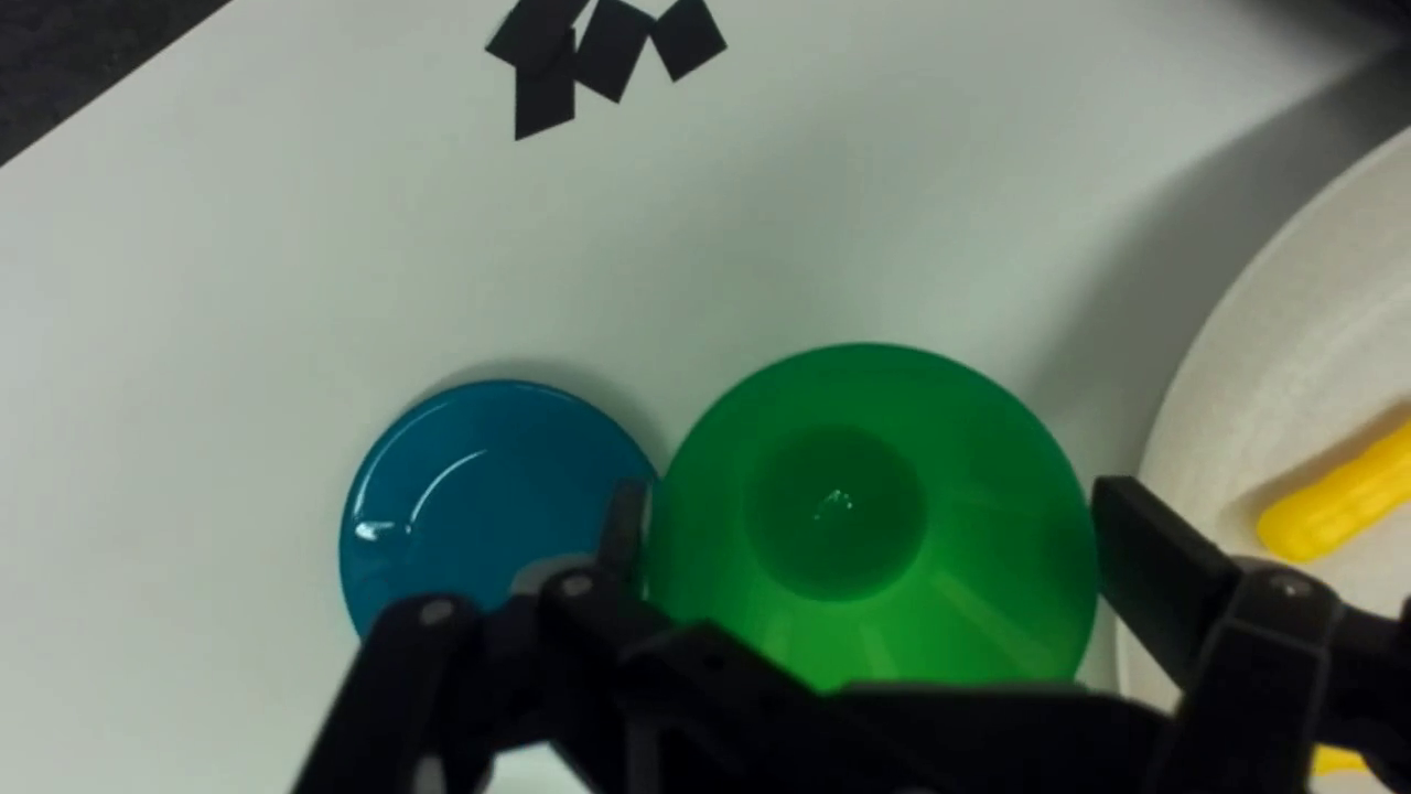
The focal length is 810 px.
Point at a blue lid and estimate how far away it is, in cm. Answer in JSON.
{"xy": [485, 497], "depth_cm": 22.7}
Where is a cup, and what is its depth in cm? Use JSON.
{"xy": [843, 512], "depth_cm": 15.5}
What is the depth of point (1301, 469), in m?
0.194
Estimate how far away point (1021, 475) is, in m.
0.153
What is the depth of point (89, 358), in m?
0.254
